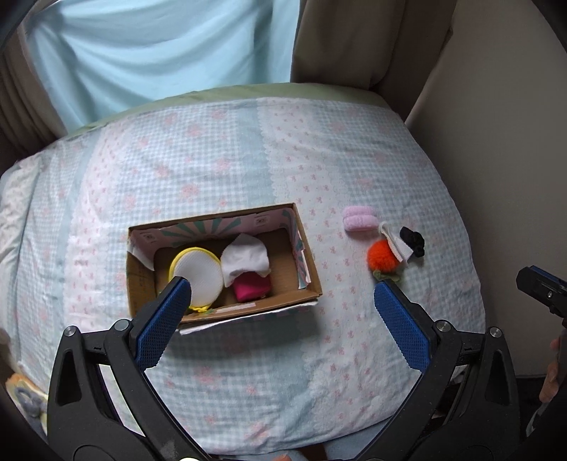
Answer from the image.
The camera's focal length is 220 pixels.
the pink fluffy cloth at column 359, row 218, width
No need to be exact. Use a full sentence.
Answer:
To fit around the pink fluffy cloth at column 359, row 218, the fingers should spread 6 centimetres.
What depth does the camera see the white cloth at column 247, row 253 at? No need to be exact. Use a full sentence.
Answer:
In this image, the depth of the white cloth at column 247, row 253 is roughly 38 centimetres.
